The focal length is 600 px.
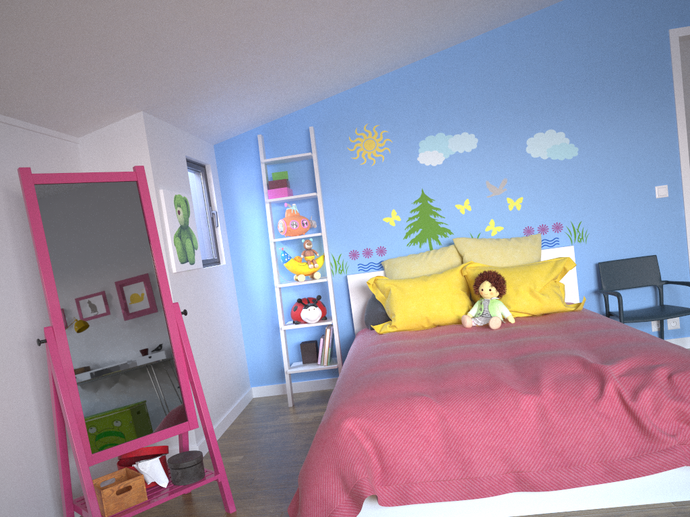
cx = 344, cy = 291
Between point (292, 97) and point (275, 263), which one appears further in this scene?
point (275, 263)

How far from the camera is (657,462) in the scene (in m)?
1.96

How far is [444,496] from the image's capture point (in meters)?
2.07

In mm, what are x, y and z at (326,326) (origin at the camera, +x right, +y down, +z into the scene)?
(-133, 251, 4292)

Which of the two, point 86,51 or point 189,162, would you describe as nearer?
point 86,51

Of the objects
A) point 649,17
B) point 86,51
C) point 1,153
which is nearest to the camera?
point 86,51

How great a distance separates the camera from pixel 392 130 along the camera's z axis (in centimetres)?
412

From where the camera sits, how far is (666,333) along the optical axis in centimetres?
410

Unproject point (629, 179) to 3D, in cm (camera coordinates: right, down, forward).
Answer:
(192, -76, 402)

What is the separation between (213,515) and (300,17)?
2.18 meters

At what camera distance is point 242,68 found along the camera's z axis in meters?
2.97

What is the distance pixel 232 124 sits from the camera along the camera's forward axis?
390 cm

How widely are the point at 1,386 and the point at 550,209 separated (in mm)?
3392

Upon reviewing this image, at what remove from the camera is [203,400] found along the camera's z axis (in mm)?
2527

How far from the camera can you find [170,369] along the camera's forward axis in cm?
250

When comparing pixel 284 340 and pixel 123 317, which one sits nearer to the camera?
pixel 123 317

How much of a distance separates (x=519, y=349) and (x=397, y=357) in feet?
1.84

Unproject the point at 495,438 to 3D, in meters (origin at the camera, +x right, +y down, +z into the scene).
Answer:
(0.52, 0.51, 2.08)

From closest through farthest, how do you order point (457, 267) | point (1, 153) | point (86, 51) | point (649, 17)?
point (86, 51) → point (1, 153) → point (457, 267) → point (649, 17)

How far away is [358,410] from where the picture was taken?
2.23 m

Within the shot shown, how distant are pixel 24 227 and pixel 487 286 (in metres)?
2.33

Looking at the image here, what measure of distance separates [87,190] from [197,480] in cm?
125

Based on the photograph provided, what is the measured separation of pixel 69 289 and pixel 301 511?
1.20 metres
